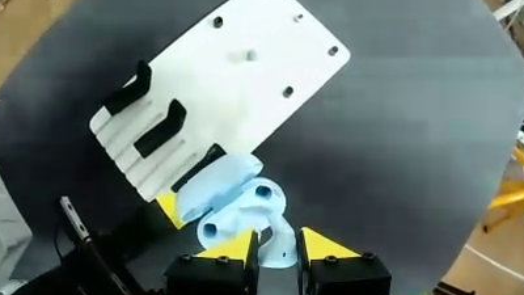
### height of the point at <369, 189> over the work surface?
Its height is 0.0 cm.

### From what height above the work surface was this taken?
The camera is at 30.7 cm.

